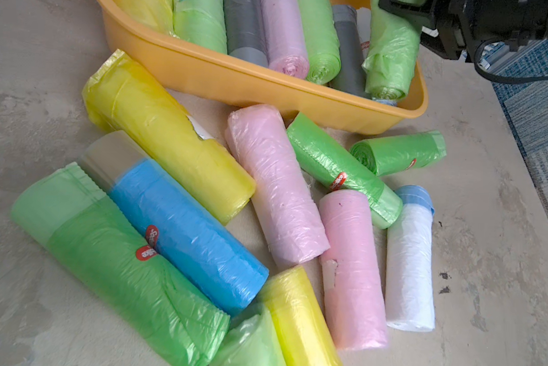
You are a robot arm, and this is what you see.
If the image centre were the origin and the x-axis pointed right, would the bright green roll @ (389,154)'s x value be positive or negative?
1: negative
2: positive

2: positive

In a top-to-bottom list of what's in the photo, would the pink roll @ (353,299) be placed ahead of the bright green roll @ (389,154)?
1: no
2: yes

1: no

